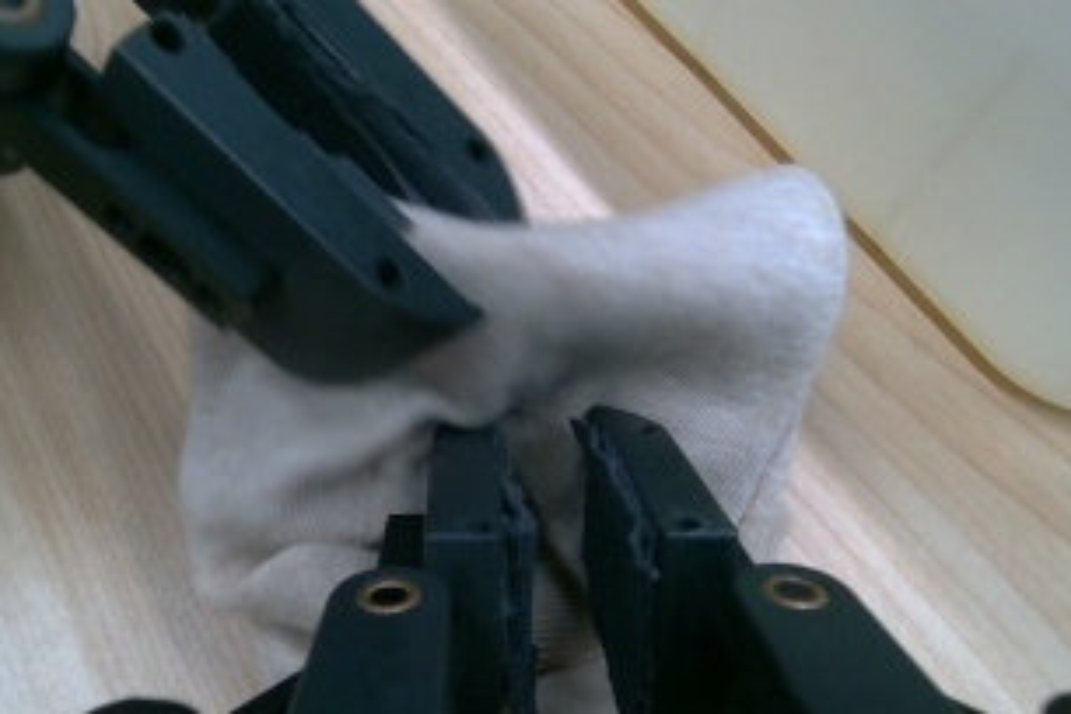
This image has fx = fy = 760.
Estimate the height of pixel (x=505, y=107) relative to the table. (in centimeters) 0.0cm
